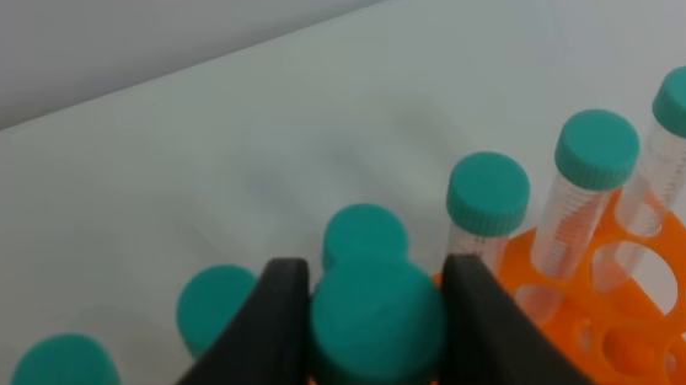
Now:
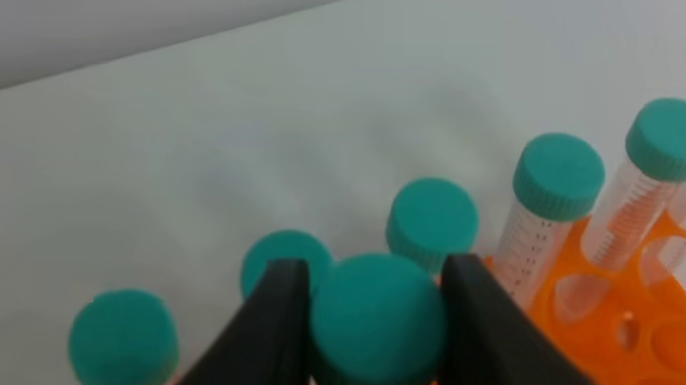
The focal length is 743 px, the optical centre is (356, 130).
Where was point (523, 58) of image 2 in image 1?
[481, 74]
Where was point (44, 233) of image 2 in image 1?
[16, 279]
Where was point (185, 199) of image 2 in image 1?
[153, 237]
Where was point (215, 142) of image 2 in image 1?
[182, 177]
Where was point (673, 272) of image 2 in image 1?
[631, 274]
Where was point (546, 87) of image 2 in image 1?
[505, 101]
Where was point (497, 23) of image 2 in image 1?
[456, 42]
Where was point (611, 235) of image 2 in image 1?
[556, 245]
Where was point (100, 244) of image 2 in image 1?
[70, 286]
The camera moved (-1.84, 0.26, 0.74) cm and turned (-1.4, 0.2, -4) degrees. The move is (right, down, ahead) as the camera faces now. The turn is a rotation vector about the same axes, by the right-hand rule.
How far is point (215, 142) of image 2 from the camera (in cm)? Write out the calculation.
Match in image 1: (182, 177)
Lens distortion: small
Without the rotation = (182, 177) rotated by (1.4, -0.2, 4) degrees = (177, 147)
Parallax in x = 177 − 215 = -38 px
Pixels from centre = 177 − 356 = -179 px
Depth = (focal length × move right − pixels from centre × move ahead) / parallax = (743 × (-1.84) − (-179) × 0.74) / (-38) = (-1367.12 − (-132.46)) / (-38) = -1234.66 / (-38) = 32.5 cm
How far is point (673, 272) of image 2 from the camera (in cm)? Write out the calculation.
Match in image 1: (631, 274)
Lens distortion: small
Without the rotation = (631, 274) rotated by (1.4, -0.2, 4) degrees = (617, 274)
Parallax in x = 617 − 673 = -56 px
Pixels from centre = 617 − 356 = 261 px
Depth = (focal length × move right − pixels from centre × move ahead) / parallax = (743 × (-1.84) − 261 × 0.74) / (-56) = (-1367.12 − 193.14) / (-56) = -1560.26 / (-56) = 27.9 cm
